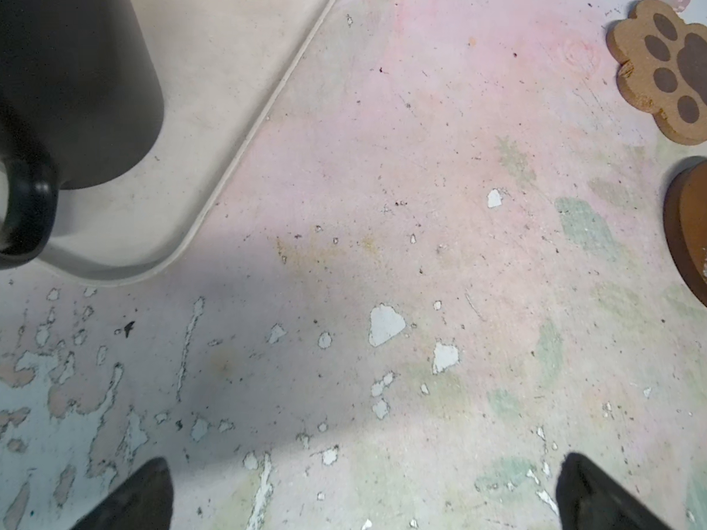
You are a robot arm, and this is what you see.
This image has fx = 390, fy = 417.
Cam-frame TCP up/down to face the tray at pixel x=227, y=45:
up
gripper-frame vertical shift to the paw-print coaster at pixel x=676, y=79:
2.1 inches up
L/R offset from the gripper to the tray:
2.9 inches to the left
